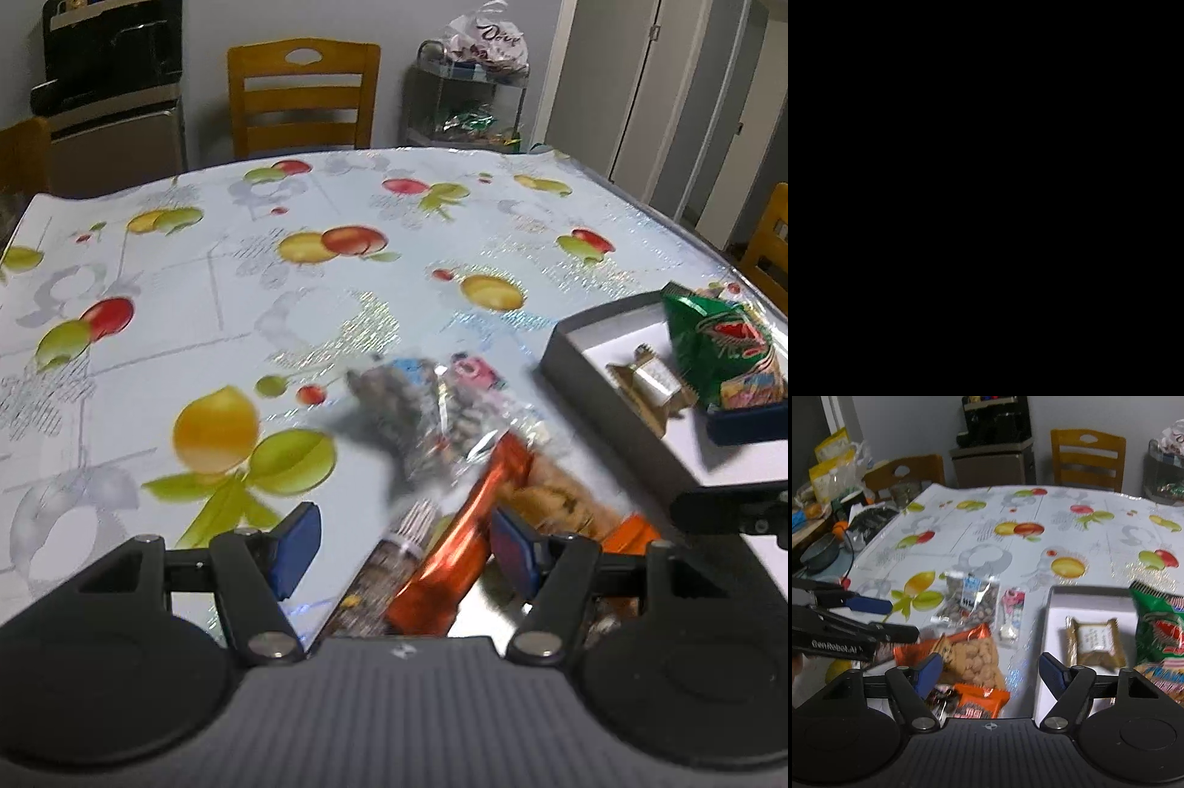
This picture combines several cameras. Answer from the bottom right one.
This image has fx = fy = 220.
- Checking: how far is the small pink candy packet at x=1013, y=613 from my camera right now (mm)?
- About 287 mm from the camera.
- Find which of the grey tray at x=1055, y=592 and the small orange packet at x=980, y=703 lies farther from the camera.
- The grey tray sits farther back.
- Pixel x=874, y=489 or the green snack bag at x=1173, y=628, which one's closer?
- The green snack bag at x=1173, y=628 sits closer.
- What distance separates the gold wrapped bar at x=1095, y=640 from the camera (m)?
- Somewhere near 0.208 m.
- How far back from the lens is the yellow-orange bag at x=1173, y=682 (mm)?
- Somewhere near 133 mm.
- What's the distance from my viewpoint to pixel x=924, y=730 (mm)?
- That's 52 mm.
